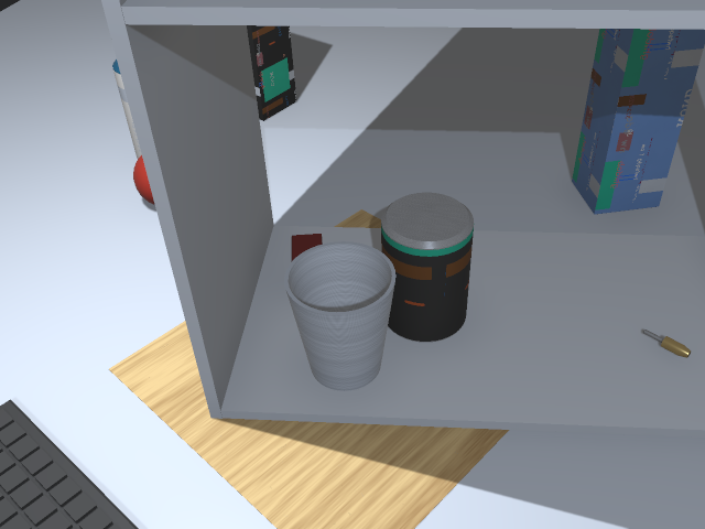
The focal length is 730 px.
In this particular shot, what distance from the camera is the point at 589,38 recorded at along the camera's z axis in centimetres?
111.6

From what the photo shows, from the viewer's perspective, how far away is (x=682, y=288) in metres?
0.66

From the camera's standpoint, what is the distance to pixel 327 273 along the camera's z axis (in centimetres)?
58.8

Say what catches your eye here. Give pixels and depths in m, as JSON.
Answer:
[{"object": "box", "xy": [635, 115], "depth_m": 0.695}, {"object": "cup", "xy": [342, 288], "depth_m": 0.598}, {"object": "plug", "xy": [670, 345], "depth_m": 0.597}, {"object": "can", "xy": [427, 265], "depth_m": 0.562}]

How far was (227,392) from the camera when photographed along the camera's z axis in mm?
590

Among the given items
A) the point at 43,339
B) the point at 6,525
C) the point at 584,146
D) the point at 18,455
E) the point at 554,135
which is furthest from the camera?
the point at 554,135

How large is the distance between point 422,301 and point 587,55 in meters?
0.66

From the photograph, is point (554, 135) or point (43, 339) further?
point (554, 135)

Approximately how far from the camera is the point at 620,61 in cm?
66.8

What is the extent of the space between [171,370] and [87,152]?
40.0 cm

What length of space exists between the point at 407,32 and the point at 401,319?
2.249ft

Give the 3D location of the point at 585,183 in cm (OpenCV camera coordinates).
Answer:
(25.2, -8.8, 78.0)

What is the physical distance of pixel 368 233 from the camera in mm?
743

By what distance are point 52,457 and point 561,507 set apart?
371 mm

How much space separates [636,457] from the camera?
53.6 cm

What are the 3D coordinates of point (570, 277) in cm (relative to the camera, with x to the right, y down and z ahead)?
(20.5, 1.2, 67.9)

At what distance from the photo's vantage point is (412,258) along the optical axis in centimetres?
56.1

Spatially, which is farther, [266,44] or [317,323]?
[266,44]
